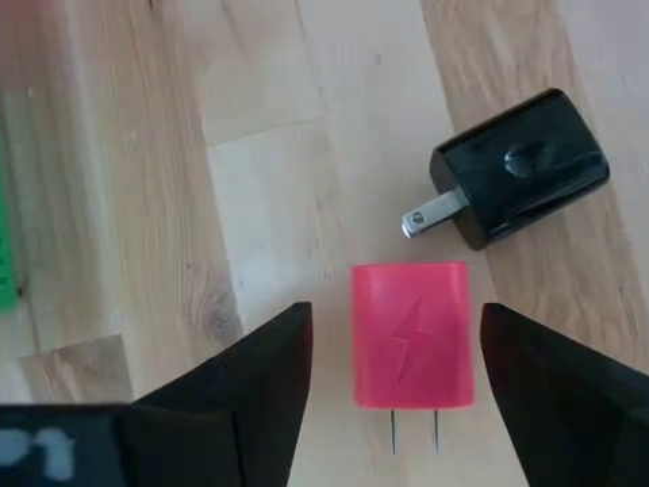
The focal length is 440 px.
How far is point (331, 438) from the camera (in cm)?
14.6
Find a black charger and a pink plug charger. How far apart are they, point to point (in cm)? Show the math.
Black charger: pixel (518, 165), depth ≈ 11.8 cm
Pink plug charger: pixel (414, 336), depth ≈ 11.4 cm
Offset across the image ≈ 5.3 cm
Depth offset = 11.8 - 11.4 = 0.4 cm
Total distance = √(offset across the image² + depth offset²) = √(5.3² + 0.4²) = 5.3 cm
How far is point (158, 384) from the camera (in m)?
0.151
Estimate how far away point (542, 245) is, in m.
0.146
